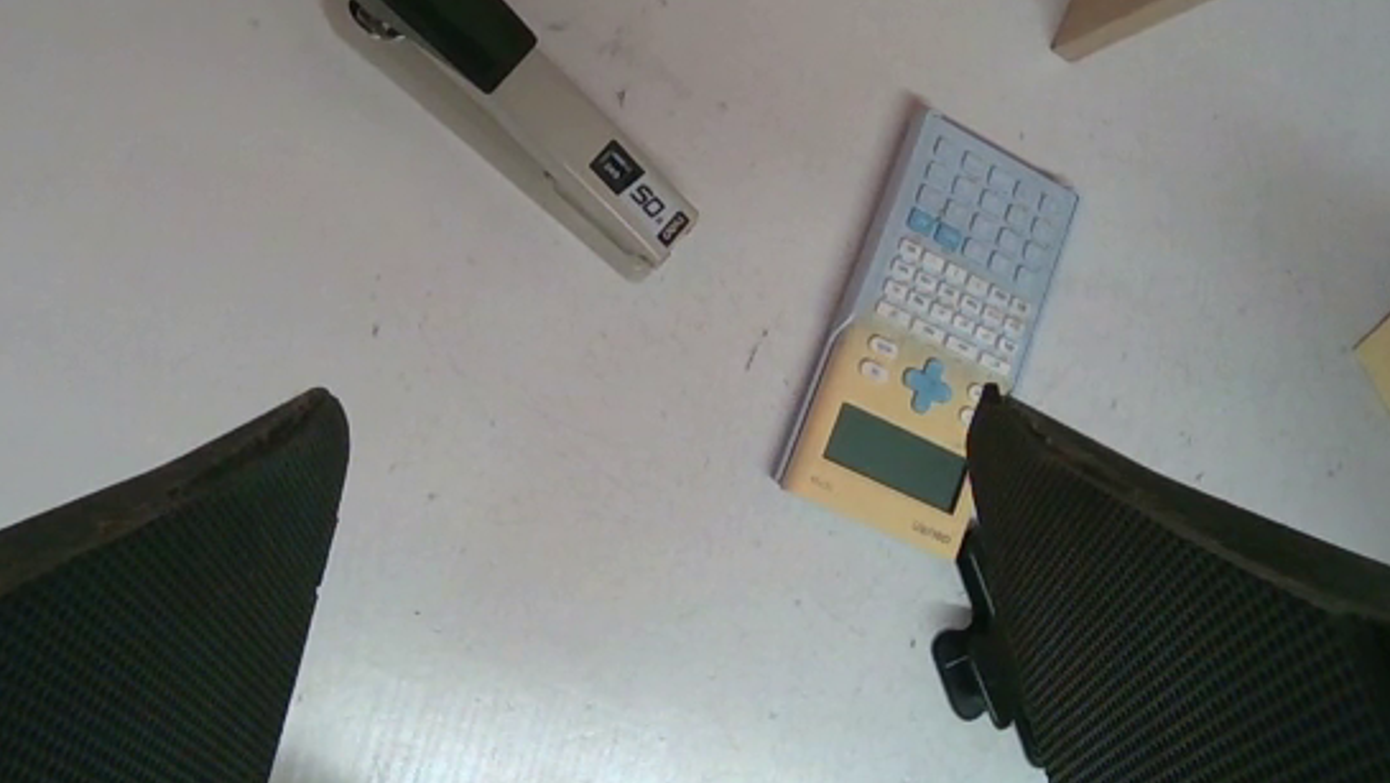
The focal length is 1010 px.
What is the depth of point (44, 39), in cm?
32.4
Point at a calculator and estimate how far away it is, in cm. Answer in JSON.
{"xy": [939, 307], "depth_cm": 38.9}
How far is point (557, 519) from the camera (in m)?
0.36
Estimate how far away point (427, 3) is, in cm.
30.1
